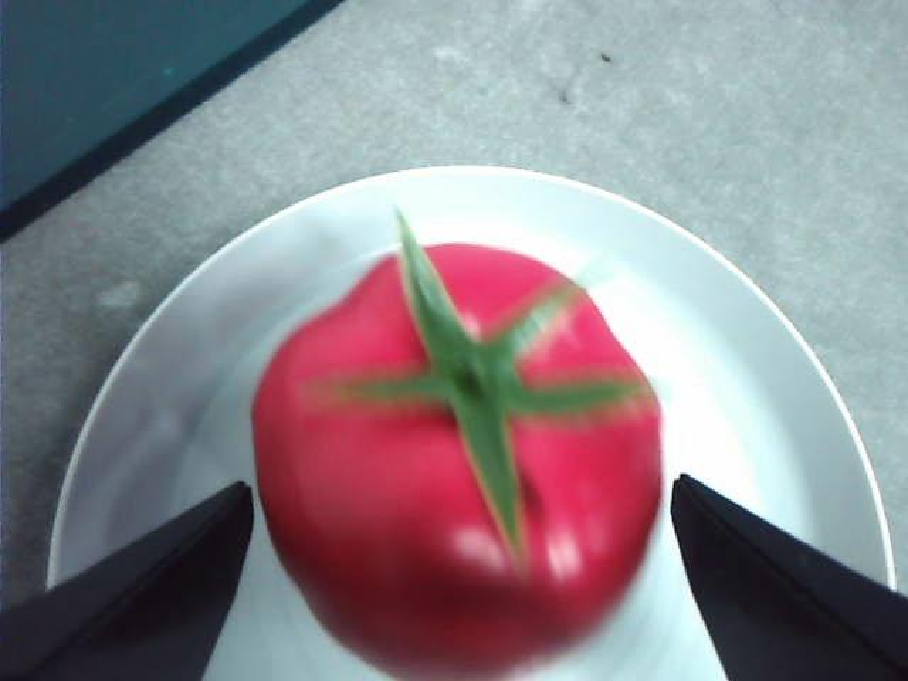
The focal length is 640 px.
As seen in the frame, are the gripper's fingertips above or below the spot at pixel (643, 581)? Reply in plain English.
The gripper's fingertips appear above the spot at pixel (643, 581) in the frame.
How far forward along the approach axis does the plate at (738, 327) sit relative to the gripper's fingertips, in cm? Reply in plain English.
Along where the gripper points, the separation between its tips and the plate at (738, 327) is 6.3 centimetres.
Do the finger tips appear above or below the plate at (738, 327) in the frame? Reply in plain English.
In the frame, the finger tips are below the plate at (738, 327).
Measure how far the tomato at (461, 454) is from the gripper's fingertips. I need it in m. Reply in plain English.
The tomato at (461, 454) is located 0.026 metres from the end effector's fingertips.
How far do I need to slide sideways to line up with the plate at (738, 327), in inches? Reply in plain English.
The lateral shift required before the jaws line up with the plate at (738, 327) is 2.9 inches to the right.
